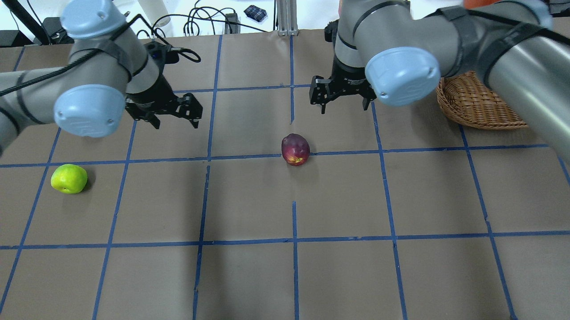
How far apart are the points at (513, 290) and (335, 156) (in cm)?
51.8
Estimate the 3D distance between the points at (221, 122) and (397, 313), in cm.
68.7
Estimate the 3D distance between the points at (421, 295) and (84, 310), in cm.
79.5
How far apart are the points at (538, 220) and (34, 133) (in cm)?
143.8
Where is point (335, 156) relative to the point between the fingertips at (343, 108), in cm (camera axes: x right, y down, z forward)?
1.4, 10.4, 19.0
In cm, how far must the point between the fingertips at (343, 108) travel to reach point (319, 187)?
24.8
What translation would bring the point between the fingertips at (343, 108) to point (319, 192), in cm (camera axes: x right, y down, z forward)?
-3.5, 20.0, 15.1
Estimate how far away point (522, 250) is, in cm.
74.8
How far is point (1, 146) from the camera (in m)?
0.389
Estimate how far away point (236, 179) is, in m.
0.864
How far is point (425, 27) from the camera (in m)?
0.364
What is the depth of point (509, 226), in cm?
77.1
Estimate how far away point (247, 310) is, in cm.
72.3
